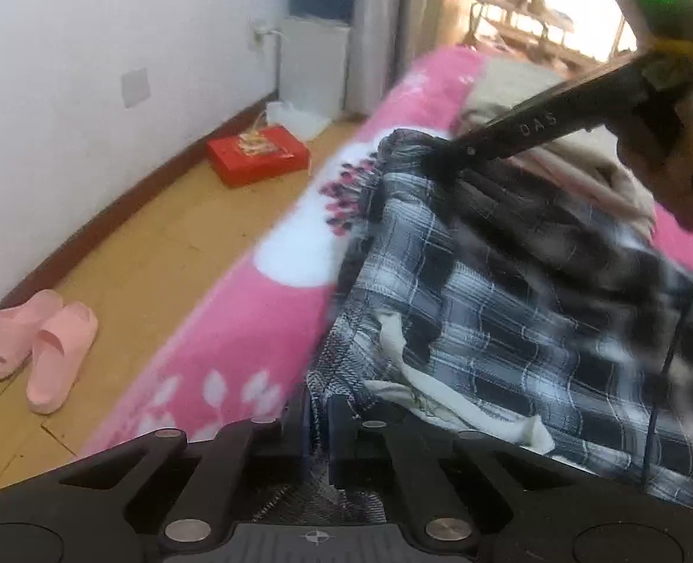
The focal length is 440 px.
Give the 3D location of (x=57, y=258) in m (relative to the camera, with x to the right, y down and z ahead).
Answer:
(-0.630, -0.057, 0.822)

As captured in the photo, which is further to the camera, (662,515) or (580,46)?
(580,46)

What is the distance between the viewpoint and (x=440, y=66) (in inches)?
23.01

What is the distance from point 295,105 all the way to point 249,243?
27.10 inches

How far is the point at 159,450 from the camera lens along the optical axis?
82 millimetres

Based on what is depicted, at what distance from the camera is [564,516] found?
0.061m

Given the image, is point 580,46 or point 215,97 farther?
point 580,46

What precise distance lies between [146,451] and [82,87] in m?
0.920

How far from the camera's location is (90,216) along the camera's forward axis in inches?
35.38

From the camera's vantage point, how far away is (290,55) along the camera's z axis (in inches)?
51.68

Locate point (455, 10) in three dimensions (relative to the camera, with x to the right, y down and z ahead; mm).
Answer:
(507, -1233, 1702)

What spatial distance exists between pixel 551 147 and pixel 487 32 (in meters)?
2.629

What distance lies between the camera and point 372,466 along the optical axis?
95mm

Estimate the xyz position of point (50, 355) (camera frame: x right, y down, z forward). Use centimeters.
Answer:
(-54.2, 13.1, 67.6)

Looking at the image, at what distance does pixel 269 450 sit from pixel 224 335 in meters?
0.164

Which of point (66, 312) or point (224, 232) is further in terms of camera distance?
point (224, 232)

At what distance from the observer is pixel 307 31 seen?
1242 millimetres

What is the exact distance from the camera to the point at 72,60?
671mm

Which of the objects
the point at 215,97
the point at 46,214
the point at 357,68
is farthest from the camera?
the point at 357,68

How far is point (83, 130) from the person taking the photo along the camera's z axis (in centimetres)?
77.9

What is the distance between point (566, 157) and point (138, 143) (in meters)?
0.942

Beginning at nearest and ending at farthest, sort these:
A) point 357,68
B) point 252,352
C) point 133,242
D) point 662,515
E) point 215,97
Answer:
point 662,515
point 252,352
point 133,242
point 215,97
point 357,68

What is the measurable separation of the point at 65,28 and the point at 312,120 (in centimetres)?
88.9
